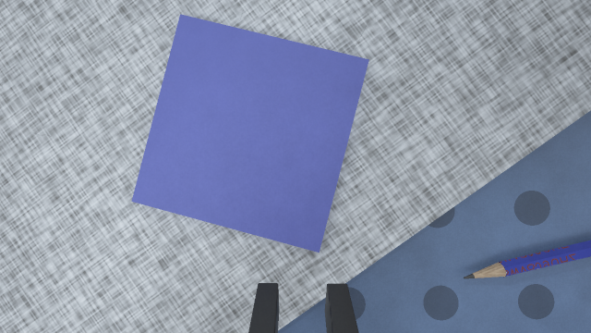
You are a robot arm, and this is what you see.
lateral gap from the fingertips to the point at (458, 25):
right by 8.7 cm
the tile at pixel (250, 131) depth along approach from the fingertips:
7.1 cm
the pencil at pixel (536, 261) distance from viewpoint:
15.1 cm
forward reach from fingertips to the point at (560, 76):
8.3 cm
fingers to the point at (43, 104) forward along the gripper's axis:
8.7 cm
fingertip-to-point at (43, 104) lateral offset:
left by 15.0 cm
TCP correction for the tile at pixel (250, 131):
left by 2.8 cm and up by 4.4 cm
